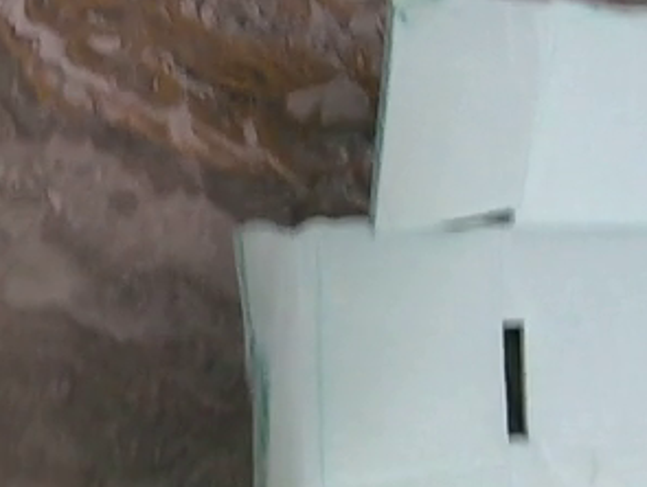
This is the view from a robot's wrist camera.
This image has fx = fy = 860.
Q: depth of the spot at <248, 402>
Report lengths in cm.
A: roughly 14.0 cm
Q: how far away is the spot at <248, 402> from the spot at <64, 404>
Report lengths in cm.
A: roughly 3.0 cm
Q: Tell me how far into the scene the spot at <64, 404> sits, measured from the camera. Report lengths in cm.
A: roughly 12.6 cm
Q: Based on this photo, what's the distance between the spot at <270, 71> and the spot at <547, 428>, in cm?
A: roughly 8.2 cm
